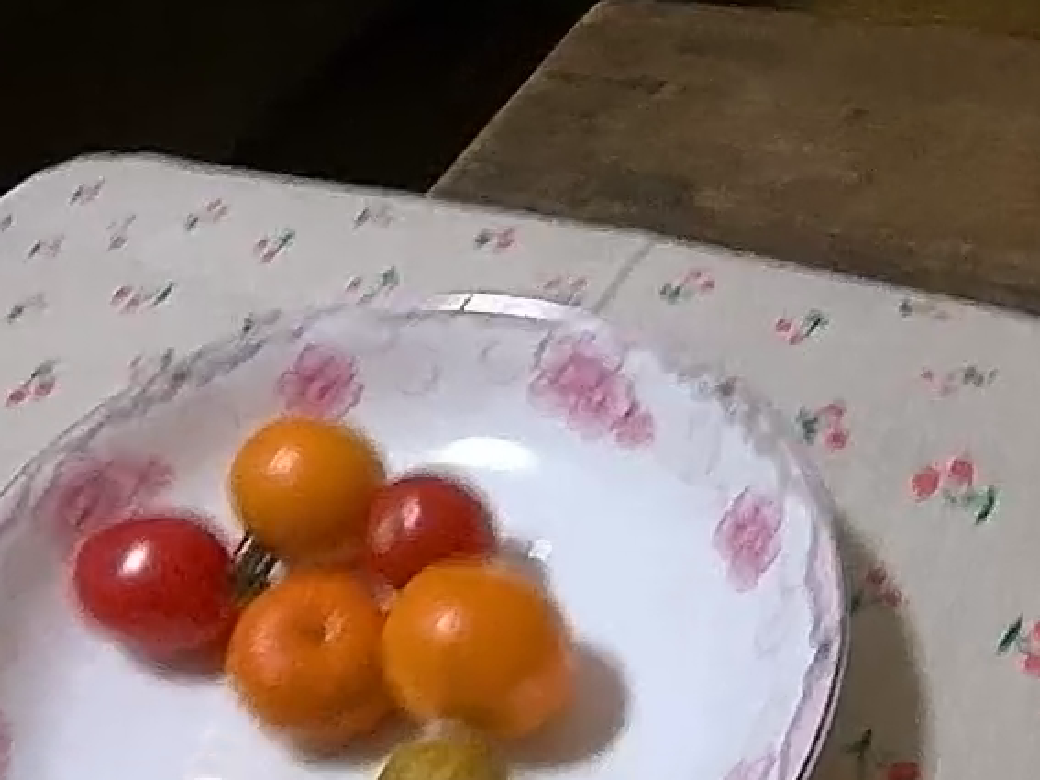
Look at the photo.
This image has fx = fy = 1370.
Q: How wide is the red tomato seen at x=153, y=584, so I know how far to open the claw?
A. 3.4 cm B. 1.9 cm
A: A. 3.4 cm
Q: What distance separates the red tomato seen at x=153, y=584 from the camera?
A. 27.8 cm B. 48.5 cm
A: A. 27.8 cm
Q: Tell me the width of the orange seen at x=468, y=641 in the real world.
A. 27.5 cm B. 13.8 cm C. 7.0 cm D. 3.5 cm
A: D. 3.5 cm
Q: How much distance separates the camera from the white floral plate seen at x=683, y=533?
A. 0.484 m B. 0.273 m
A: B. 0.273 m
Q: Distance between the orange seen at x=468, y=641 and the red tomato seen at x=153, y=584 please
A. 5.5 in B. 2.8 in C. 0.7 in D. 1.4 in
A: B. 2.8 in
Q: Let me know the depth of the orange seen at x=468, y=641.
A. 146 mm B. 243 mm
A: B. 243 mm
